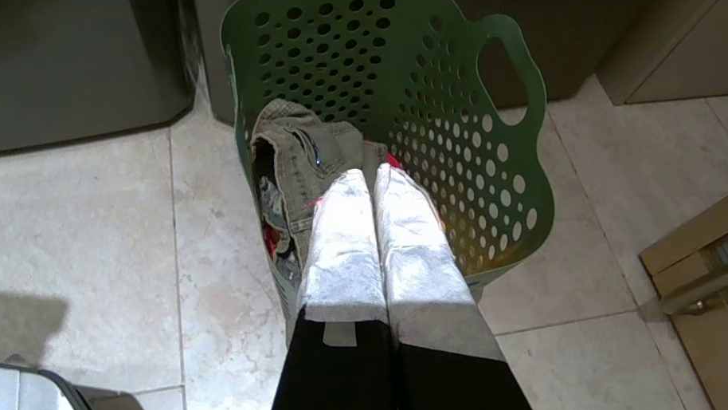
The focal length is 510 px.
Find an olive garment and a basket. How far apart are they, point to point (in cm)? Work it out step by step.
Olive garment: pixel (295, 147), depth ~ 57.9 cm
Basket: pixel (455, 116), depth ~ 63.5 cm
Offset in the image plane ~ 19.9 cm
Depth offset = 63.5 - 57.9 = 5.6 cm
Straight-line distance = sqrt(offset in the image plane**2 + depth offset**2) = sqrt(19.9**2 + 5.6**2) = 20.7 cm
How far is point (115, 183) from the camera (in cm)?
81.3
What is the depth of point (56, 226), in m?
0.769
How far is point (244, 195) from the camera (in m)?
0.828
